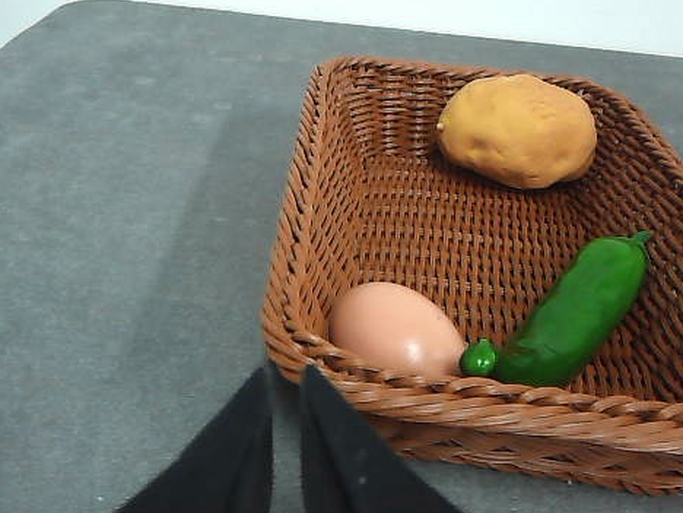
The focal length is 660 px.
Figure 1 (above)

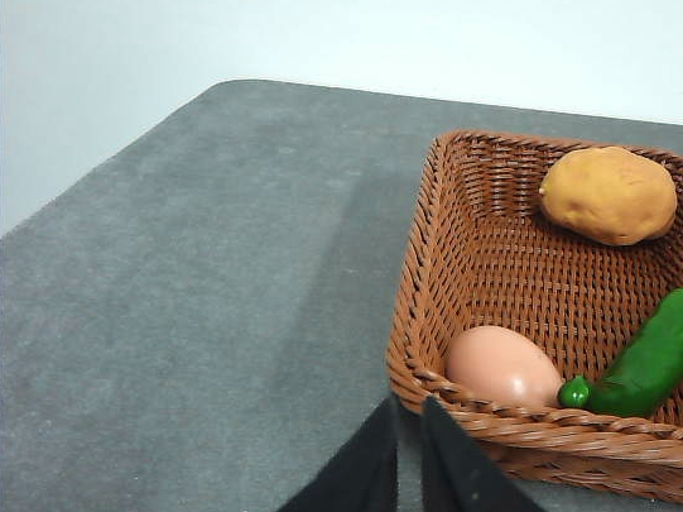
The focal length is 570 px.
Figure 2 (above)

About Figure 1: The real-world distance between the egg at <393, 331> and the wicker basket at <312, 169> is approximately 0.095 m.
